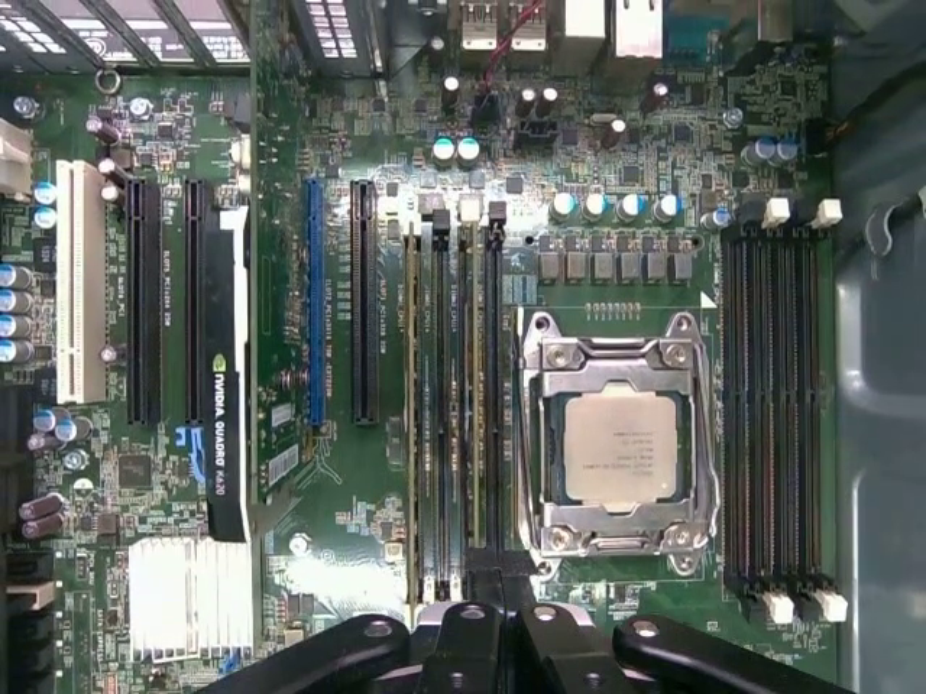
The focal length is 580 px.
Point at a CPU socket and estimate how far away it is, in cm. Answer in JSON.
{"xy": [615, 412], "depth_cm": 21.6}
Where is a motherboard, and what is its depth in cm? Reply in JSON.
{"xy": [345, 339], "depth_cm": 21.8}
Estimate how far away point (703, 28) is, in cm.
21.5
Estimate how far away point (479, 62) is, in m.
0.214
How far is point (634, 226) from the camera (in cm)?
22.4
